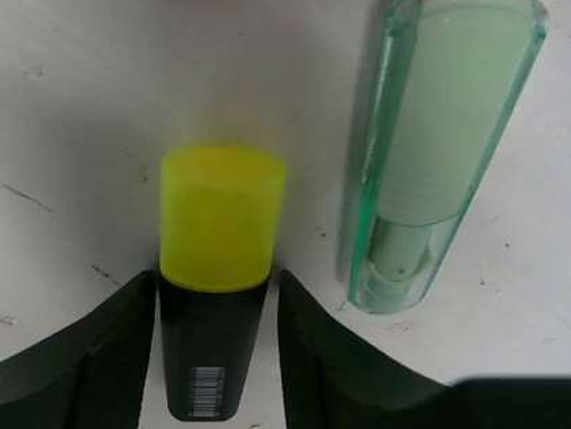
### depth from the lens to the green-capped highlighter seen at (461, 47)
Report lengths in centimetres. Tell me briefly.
9.4 cm, roughly.

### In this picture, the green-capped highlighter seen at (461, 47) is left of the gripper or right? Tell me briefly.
I'm going with right.

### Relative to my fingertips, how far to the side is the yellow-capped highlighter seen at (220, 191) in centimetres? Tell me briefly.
0.3 cm right, more or less.

